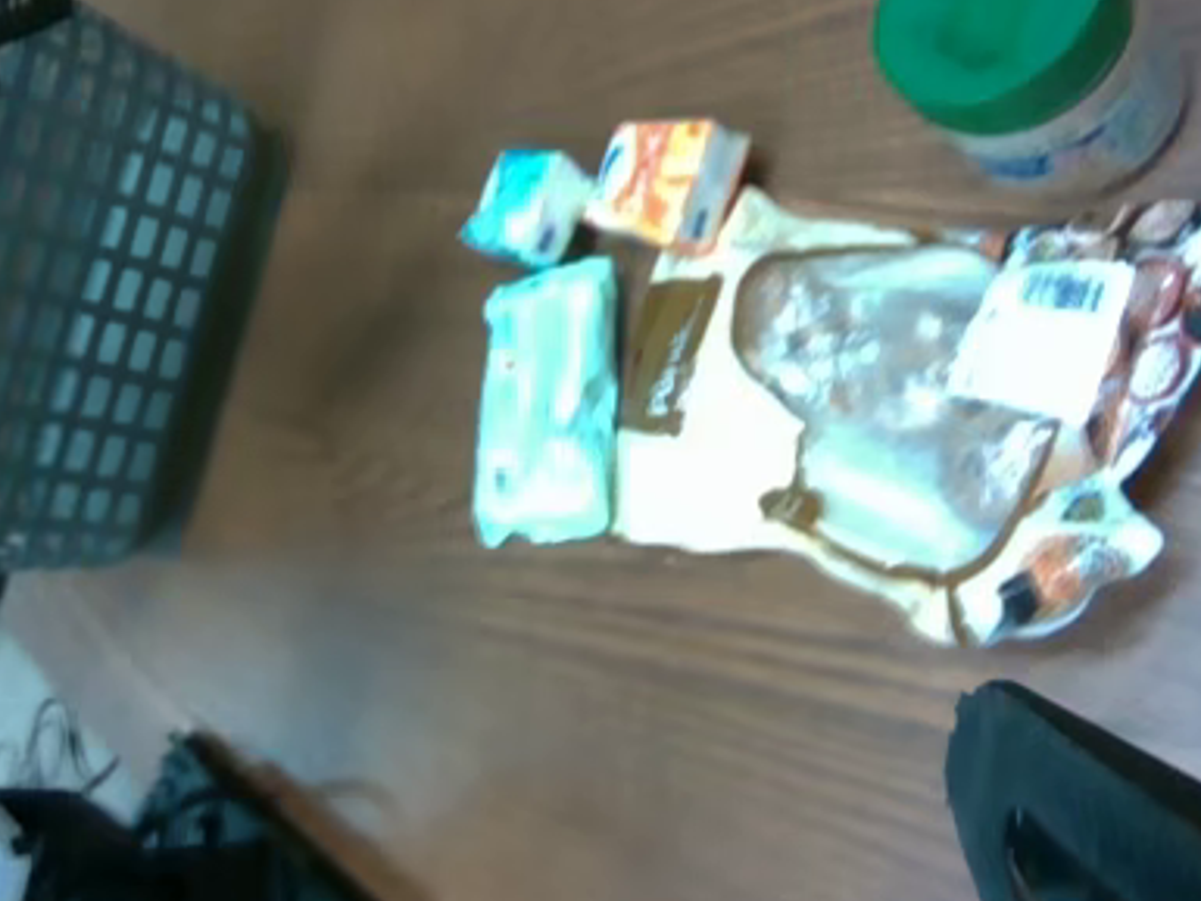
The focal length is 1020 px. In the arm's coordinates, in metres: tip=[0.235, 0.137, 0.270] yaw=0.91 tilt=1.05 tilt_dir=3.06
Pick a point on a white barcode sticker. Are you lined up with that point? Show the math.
White barcode sticker: pixel (1030, 363)
Where the gripper would land if lowered straight down: (1169, 751)
Error right in the picture ≈ -0.005 m
Error up in the picture ≈ 0.111 m
Picture right, in the arm's axes = (cos(yaw), sin(yaw)) = (cos(0.91), sin(0.91)) = (0.614, 0.790)
Picture up, in the arm's axes = (-sin(yaw), cos(yaw)) = (-0.790, 0.614)
Move = error right * picture right + error up * picture up = -0.005 * (0.614, 0.790) + 0.111 * (-0.790, 0.614) = (-0.091, 0.064) m
Target = tip + move = (0.235, 0.137) + (-0.091, 0.064) = (0.144, 0.201) m
Distance to move = sqrt((-0.091)^2 + 0.064^2) = 0.111 m
Lined up (within 0.02 m)? 0.111 >= 0.02, so no
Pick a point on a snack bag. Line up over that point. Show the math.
Snack bag: pixel (906, 388)
Where the gripper would land if lowered straight down: (1169, 751)
Error right in the picture ≈ -0.046 m
Error up in the picture ≈ 0.115 m
Picture right, in the arm's axes = (cos(yaw), sin(yaw)) = (cos(0.91), sin(0.91)) = (0.614, 0.790)
Picture up, in the arm's axes = (-sin(yaw), cos(yaw)) = (-0.790, 0.614)
Move = error right * picture right + error up * picture up = -0.046 * (0.614, 0.790) + 0.115 * (-0.790, 0.614) = (-0.119, 0.034) m
Target = tip + move = (0.235, 0.137) + (-0.119, 0.034) = (0.116, 0.171) m
Distance to move = sqrt((-0.119)^2 + 0.034^2) = 0.124 m
Lined up already (within 0.02 m)? 0.124 >= 0.02, so no
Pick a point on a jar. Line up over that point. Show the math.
Jar: pixel (1024, 51)
Where the gripper would land if lowered straight down: (1169, 751)
Error right in the picture ≈ 0.023 m, after correcting for the viewing angle (in raw pixels, the point is left of the landing spot)
Error up in the picture ≈ 0.181 m
Picture right, in the arm's axes = (cos(yaw), sin(yaw)) = (cos(0.91), sin(0.91)) = (0.614, 0.790)
Picture up, in the arm's axes = (-sin(yaw), cos(yaw)) = (-0.790, 0.614)
Move = error right * picture right + error up * picture up = 0.023 * (0.614, 0.790) + 0.181 * (-0.790, 0.614) = (-0.129, 0.129) m
Target = tip + move = (0.235, 0.137) + (-0.129, 0.129) = (0.106, 0.266) m
Distance to move = sqrt((-0.129)^2 + 0.129^2) = 0.182 m
Lined up already (within 0.02 m)? 0.182 >= 0.02, so no
